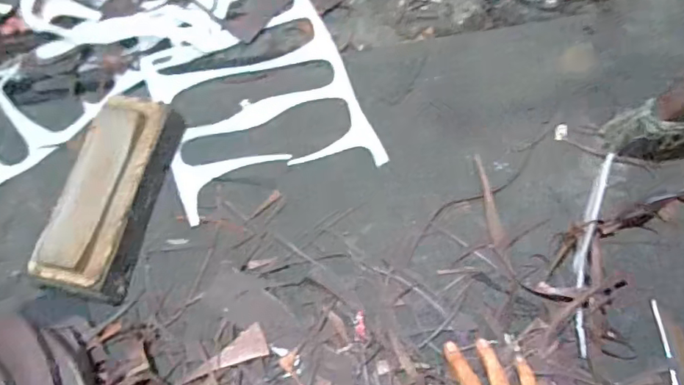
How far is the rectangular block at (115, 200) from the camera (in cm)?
61.2
